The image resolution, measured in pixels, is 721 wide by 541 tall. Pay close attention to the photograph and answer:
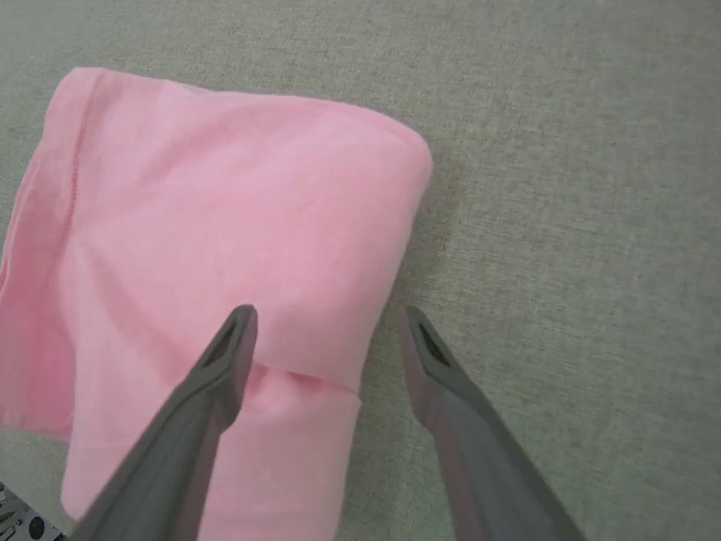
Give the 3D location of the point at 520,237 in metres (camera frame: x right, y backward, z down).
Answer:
(0.059, -0.144, -0.012)

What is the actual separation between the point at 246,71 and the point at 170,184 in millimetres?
80

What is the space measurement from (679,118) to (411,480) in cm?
17.0

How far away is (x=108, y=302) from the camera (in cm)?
15.8

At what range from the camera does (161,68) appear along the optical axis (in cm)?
22.5

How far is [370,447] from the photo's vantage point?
0.13 m

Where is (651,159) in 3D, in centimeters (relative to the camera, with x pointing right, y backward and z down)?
(10.8, -14.8, -4.1)

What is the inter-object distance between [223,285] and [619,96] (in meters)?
0.18

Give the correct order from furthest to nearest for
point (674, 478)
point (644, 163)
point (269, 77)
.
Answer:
1. point (269, 77)
2. point (644, 163)
3. point (674, 478)

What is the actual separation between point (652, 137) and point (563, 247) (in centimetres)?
5.8

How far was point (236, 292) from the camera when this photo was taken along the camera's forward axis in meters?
0.15

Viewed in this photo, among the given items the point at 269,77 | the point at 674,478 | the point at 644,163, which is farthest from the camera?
the point at 269,77

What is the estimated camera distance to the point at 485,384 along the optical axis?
0.13 m

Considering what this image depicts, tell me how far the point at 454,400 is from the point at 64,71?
1.095 feet

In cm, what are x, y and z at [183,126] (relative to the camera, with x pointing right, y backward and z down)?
(-8.6, -17.8, -7.0)

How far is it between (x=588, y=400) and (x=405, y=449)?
0.205 ft

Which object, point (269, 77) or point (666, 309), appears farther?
point (269, 77)

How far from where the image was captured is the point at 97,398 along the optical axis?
0.473 ft

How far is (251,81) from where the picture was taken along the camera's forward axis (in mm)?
201

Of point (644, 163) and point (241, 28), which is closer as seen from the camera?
point (644, 163)

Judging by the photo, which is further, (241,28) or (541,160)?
(241,28)

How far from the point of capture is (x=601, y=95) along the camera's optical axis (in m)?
0.16

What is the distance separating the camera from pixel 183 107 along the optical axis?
180mm
